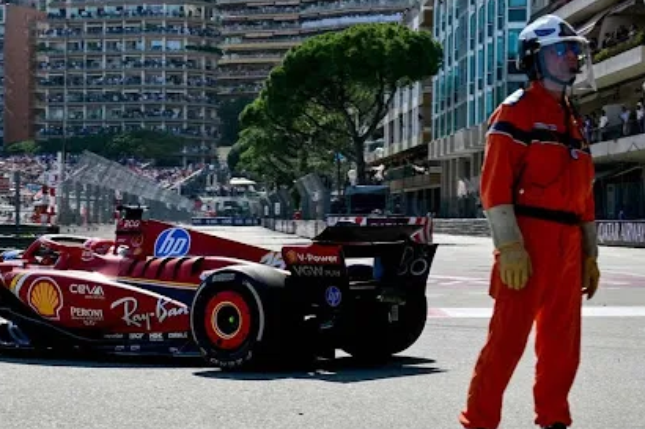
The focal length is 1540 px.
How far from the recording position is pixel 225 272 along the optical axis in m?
10.4

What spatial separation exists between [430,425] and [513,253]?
65.9 inches

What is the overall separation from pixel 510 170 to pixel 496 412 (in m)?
1.04

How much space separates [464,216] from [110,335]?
2683 inches

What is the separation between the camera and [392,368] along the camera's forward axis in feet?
35.5

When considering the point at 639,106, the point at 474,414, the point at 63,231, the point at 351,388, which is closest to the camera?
the point at 474,414

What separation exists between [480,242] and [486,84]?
28381 mm

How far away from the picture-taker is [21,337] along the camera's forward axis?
464 inches

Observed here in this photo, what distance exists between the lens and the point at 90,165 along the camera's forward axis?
148ft

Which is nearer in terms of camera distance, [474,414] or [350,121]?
[474,414]

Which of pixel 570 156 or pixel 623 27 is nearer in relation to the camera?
pixel 570 156

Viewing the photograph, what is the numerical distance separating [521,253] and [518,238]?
0.24 feet

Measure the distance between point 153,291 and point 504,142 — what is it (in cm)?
501

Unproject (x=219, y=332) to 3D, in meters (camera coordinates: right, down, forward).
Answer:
(-0.70, 0.80, 10.46)

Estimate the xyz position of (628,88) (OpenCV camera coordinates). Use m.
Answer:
(12.16, -5.01, 61.65)

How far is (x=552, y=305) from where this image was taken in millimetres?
6700

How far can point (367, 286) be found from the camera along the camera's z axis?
35.9 ft

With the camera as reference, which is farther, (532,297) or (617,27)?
(617,27)

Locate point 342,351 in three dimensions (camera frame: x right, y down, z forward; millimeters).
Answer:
(158, 1102, 12410)

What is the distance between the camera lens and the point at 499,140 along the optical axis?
6.75 m

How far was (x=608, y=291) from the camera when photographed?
65.6ft

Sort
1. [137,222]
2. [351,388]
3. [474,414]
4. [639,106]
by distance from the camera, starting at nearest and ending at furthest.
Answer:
[474,414]
[351,388]
[137,222]
[639,106]

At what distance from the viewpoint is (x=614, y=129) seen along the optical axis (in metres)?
58.5
